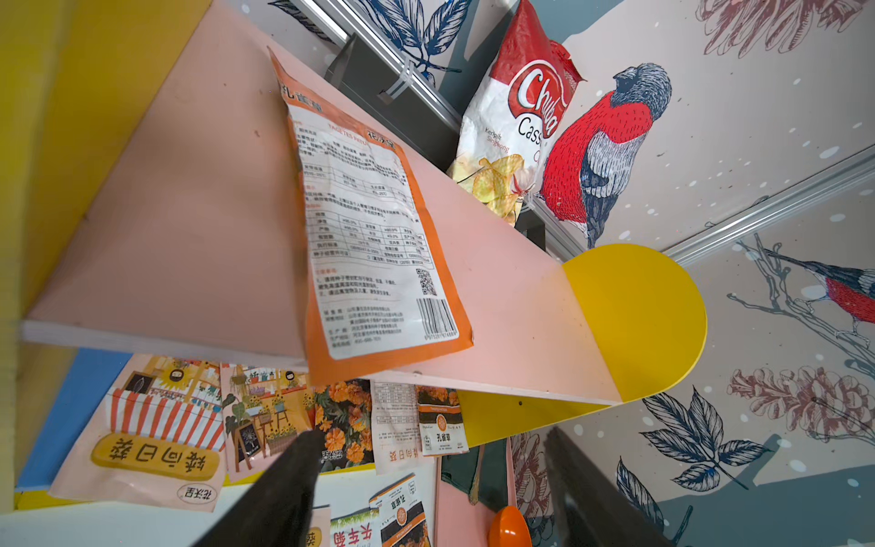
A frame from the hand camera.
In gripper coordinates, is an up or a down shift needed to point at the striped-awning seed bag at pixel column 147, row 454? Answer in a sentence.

It's down in the gripper's frame.

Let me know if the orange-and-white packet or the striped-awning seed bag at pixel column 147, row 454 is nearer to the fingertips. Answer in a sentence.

The orange-and-white packet is nearest.

